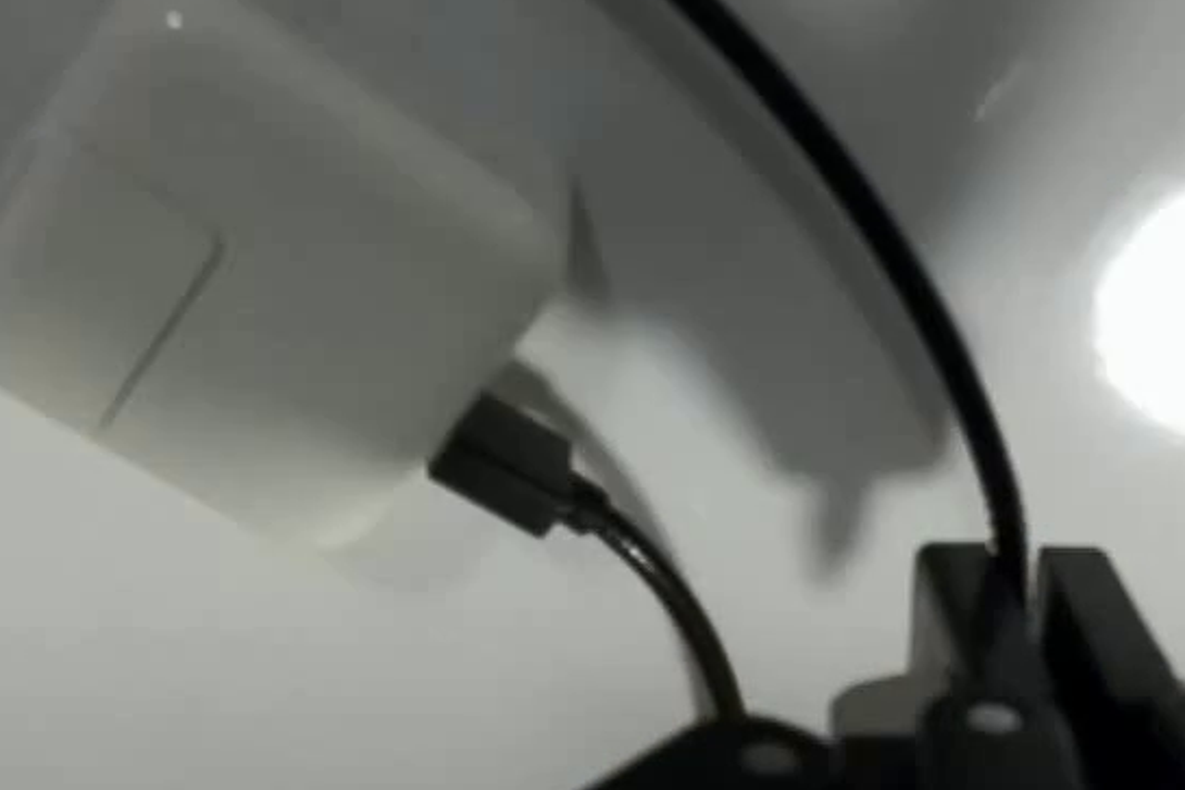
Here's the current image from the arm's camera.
Sweeping the dark connector closer to the block near (266, 277): fingers go on which side of the dark connector, left or right, in the camera view?
Right.
To avoid crossing, the arm entering from the image's right edge should take which object, the block near (266, 277) or the dark connector?
The dark connector.
